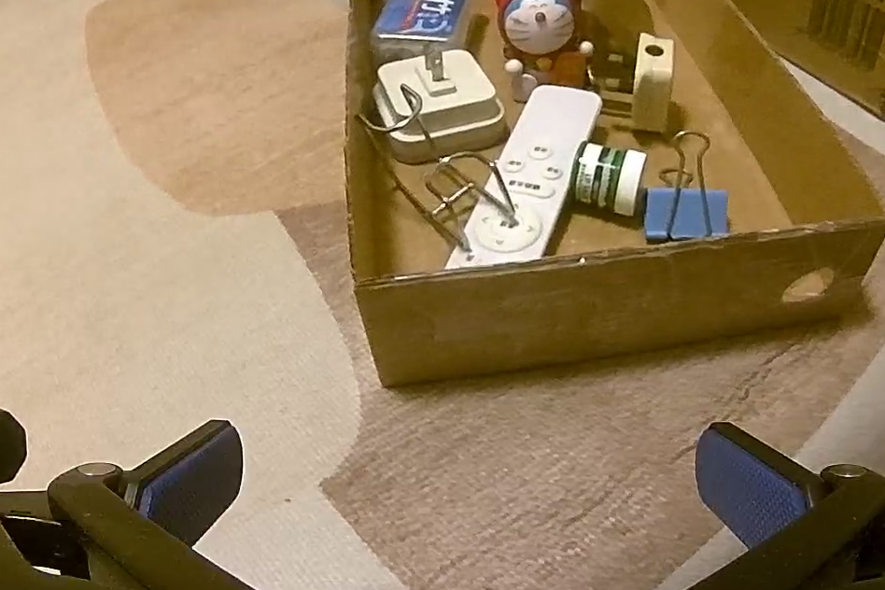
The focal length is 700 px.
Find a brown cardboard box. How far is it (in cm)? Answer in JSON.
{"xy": [612, 306], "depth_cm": 25.6}
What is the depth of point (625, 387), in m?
0.270
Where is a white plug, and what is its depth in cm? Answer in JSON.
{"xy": [440, 105], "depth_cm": 35.3}
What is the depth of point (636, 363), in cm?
27.8
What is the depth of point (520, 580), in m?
0.220
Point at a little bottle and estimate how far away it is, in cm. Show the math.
Position in the image: (608, 180)
Opposite edges: (575, 172), (644, 187)
Span in the image = √((644 − 575)² + (187 − 172)²) = 71 px
Real span ≈ 3.3 cm
Depth = focal length × real span ÷ span in the image = 700 × 3.3 ÷ 71 = 32.5 cm
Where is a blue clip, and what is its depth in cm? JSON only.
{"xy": [687, 213], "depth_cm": 31.8}
